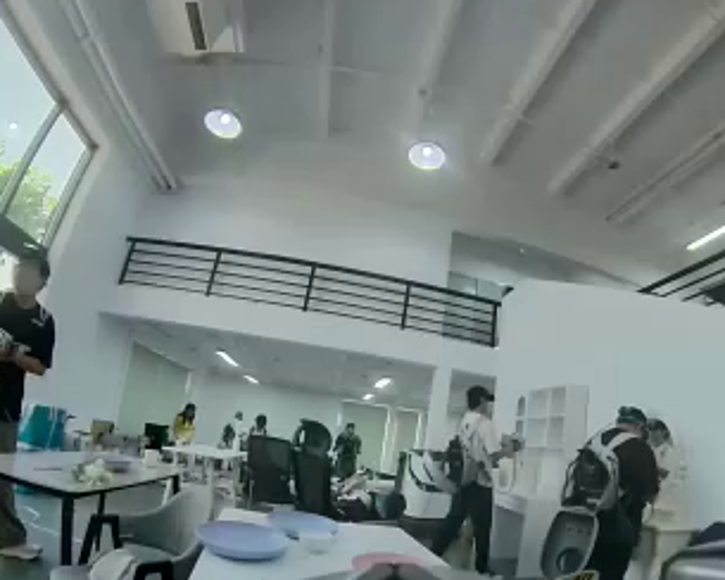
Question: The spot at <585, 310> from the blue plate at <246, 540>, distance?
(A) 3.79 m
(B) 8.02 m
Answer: (A) 3.79 m

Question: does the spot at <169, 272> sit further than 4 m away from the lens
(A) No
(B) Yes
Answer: (B) Yes

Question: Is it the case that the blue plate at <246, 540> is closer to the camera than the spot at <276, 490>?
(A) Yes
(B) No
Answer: (A) Yes

